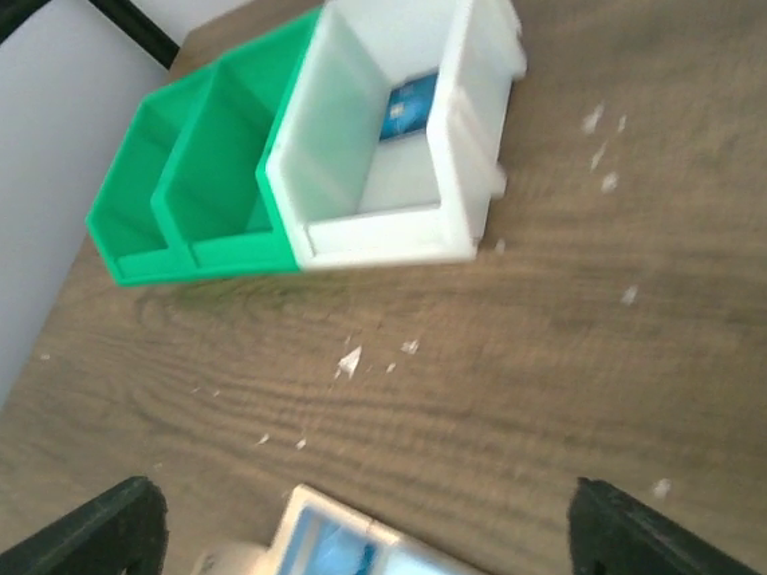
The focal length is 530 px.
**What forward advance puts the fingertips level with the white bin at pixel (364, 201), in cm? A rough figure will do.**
approximately 30 cm

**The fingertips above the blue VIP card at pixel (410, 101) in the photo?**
no

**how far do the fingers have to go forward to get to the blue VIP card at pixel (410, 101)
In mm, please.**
approximately 335 mm

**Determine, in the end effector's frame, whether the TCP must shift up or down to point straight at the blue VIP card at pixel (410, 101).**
up

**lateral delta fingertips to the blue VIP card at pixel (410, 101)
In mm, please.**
right by 31 mm

